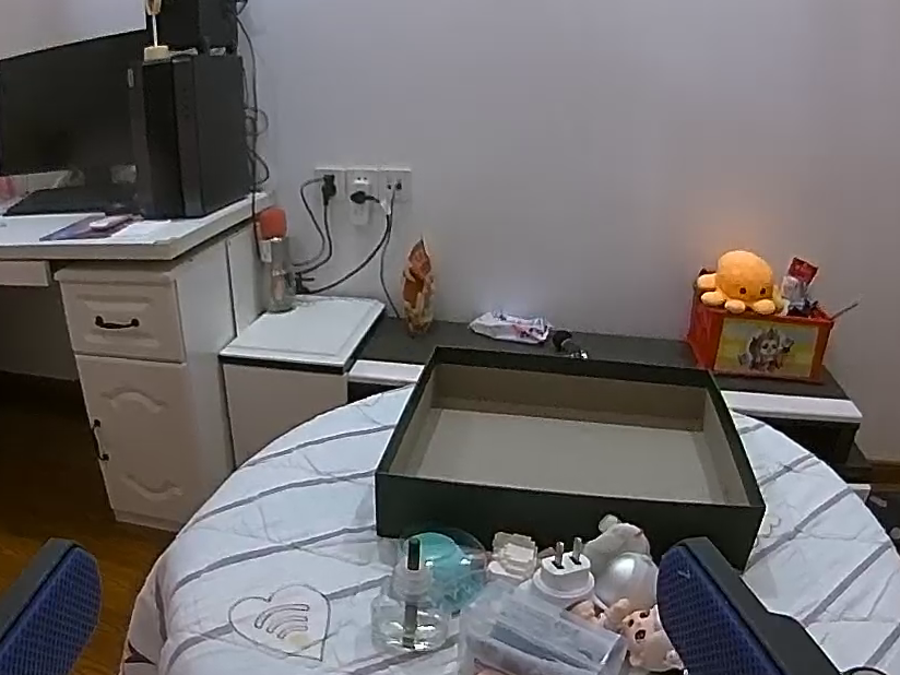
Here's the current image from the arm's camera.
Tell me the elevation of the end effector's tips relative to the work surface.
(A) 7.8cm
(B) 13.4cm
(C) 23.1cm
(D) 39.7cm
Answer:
(C) 23.1cm
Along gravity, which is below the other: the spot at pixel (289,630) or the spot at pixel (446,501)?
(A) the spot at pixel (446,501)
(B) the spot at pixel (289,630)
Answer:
(B) the spot at pixel (289,630)
